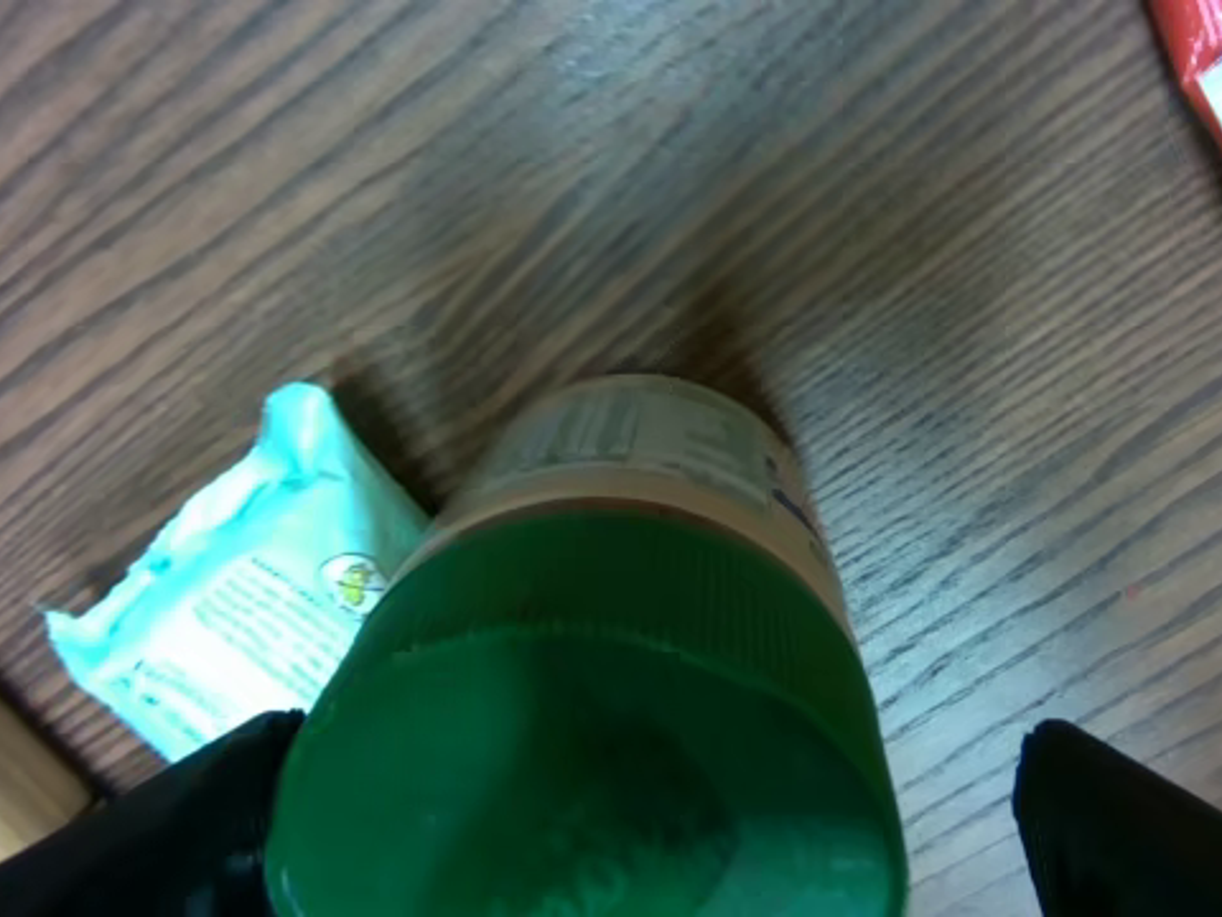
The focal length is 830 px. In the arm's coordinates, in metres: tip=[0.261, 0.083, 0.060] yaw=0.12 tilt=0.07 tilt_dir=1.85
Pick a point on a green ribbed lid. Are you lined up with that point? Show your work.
Green ribbed lid: pixel (586, 750)
Spot straight below the gripper: (670, 758)
Gap right in the image ~ -0.007 m
Gap up in the image ~ 0.015 m
Image right, in the arm's axes = (cos(yaw), sin(yaw)) = (cos(0.12), sin(0.12)) = (0.993, 0.120)
Image up, in the arm's axes = (-sin(yaw), cos(yaw)) = (-0.120, 0.993)
Move = gap right * image right + gap up * image up = -0.007 * (0.993, 0.120) + 0.015 * (-0.120, 0.993) = (-0.009, 0.014) m
Goal = tip + move = (0.261, 0.083) + (-0.009, 0.014) = (0.252, 0.097) m
Length of the move = sqrt((-0.009)**2 + 0.014**2) = 0.017 m
Lined up (within 0.02 m)? 0.017 < 0.02, so yes
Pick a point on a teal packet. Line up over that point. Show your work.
Teal packet: pixel (212, 640)
Spot straight below the gripper: (670, 758)
Gap right in the image ~ -0.079 m
Gap up in the image ~ -0.014 m, after correcting for the viewing angle (in raw pixels, the point is above the landing spot)
Image right, in the arm's axes = (cos(yaw), sin(yaw)) = (cos(0.12), sin(0.12)) = (0.993, 0.120)
Image up, in the arm's axes = (-sin(yaw), cos(yaw)) = (-0.120, 0.993)
Move = gap right * image right + gap up * image up = -0.079 * (0.993, 0.120) + (-0.014) * (-0.120, 0.993) = (-0.077, -0.023) m
Goal = tip + move = (0.261, 0.083) + (-0.077, -0.023) = (0.184, 0.060) m
Length of the move = sqrt((-0.077)**2 + (-0.023)**2) = 0.080 m
Lined up to begin with (within 0.02 m)? 0.080 >= 0.02, so no
